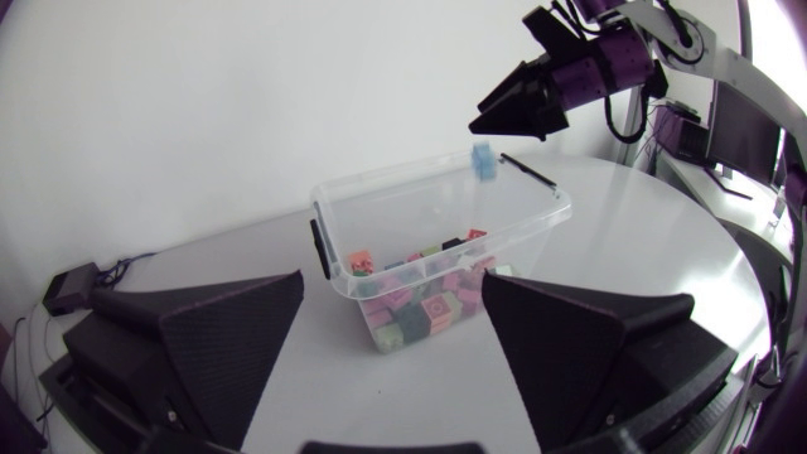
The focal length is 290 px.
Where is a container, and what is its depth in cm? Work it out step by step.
Position in the image: (419, 226)
Endpoints: (421, 160), (473, 314)
Span in pixels = √((473 − 421)² + (314 − 160)²) = 163 px
Actual span ≈ 22.6 cm
Depth = focal length × actual span / span in pixels = 290 × 22.6 / 163 = 40.2 cm
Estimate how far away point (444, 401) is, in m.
0.275
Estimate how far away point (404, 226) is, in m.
0.431
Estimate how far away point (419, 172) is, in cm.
39.9
